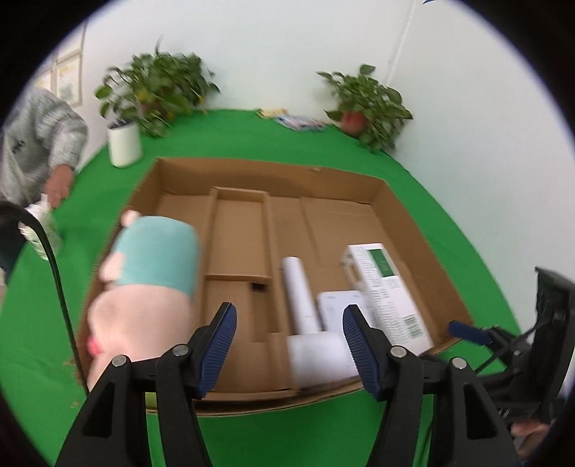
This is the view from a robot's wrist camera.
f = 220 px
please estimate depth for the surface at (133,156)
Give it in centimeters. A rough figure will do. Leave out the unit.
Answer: 43
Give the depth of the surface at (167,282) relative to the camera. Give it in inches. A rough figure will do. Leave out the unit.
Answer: 7
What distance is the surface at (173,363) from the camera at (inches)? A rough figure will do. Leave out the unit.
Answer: 3
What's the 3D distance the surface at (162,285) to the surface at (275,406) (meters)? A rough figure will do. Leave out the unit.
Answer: 0.14
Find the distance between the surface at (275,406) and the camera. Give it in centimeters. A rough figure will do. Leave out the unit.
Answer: 15
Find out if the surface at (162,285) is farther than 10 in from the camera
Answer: No.
